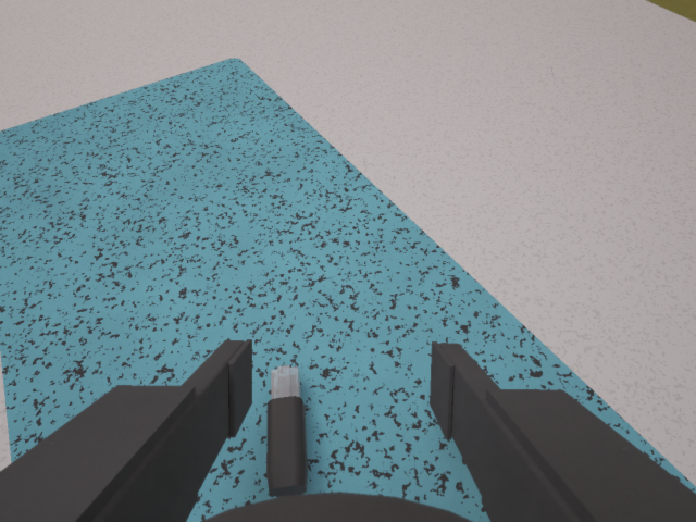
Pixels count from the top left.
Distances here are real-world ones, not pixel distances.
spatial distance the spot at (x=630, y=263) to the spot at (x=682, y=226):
0.046 metres
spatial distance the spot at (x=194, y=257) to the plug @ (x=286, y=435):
0.127 metres
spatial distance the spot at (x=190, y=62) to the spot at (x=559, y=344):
0.399 metres
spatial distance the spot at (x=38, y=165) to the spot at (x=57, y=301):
0.142 metres
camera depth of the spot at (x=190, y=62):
0.419 metres
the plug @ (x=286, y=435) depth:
0.171 metres
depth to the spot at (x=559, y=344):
0.206 metres
